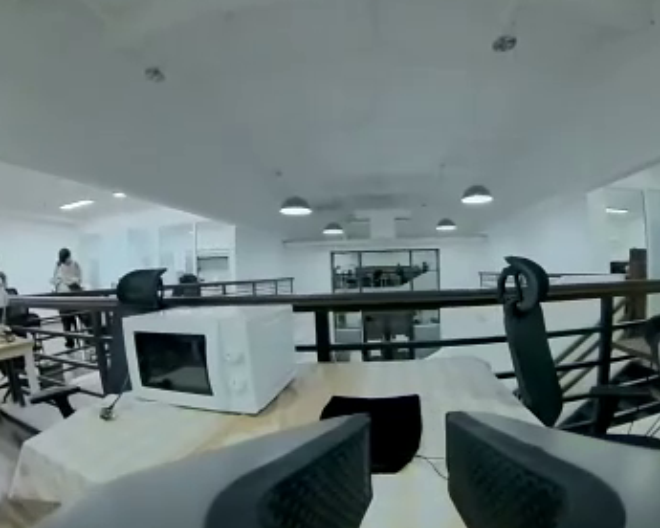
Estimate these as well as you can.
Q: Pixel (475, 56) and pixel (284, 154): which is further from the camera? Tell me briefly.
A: Pixel (284, 154) is deeper.
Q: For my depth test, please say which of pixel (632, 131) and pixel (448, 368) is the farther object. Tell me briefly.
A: Pixel (632, 131) is more distant.
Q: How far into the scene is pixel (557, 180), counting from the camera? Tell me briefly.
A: Roughly 3.58 metres from the viewpoint.
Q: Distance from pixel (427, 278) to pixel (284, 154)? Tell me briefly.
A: Roughly 4.52 metres in a straight line.
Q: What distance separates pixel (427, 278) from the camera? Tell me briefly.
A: Looks like 7.03 metres.
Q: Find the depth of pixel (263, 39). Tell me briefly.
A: Looks like 2.61 metres.
